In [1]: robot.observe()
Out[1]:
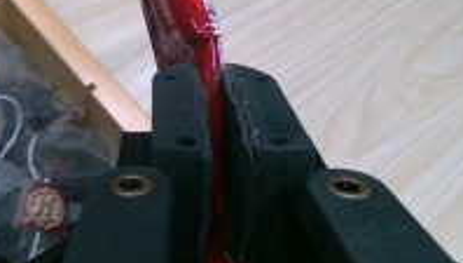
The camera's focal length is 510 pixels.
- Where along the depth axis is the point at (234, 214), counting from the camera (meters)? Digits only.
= 0.090
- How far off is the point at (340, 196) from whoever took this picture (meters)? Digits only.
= 0.074
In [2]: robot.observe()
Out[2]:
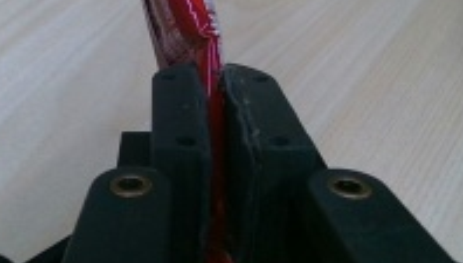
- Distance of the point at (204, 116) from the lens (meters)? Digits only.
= 0.089
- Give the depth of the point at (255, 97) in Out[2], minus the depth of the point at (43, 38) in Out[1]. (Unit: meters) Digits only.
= -0.121
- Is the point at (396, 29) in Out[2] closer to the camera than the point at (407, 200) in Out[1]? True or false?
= True
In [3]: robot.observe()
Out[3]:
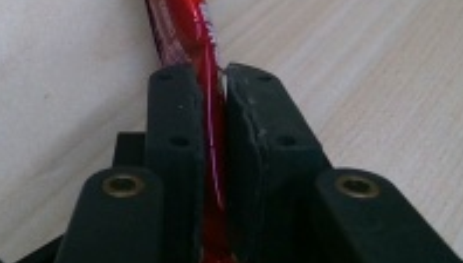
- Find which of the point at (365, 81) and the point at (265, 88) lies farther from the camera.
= point at (365, 81)
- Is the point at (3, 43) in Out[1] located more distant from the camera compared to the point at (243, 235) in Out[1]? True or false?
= True
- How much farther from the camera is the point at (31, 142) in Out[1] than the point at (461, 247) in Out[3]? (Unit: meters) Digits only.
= 0.060
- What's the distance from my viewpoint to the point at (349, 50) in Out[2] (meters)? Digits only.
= 0.221
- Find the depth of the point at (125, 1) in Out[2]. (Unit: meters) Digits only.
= 0.198
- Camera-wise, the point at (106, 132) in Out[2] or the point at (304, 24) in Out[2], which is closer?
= point at (106, 132) in Out[2]
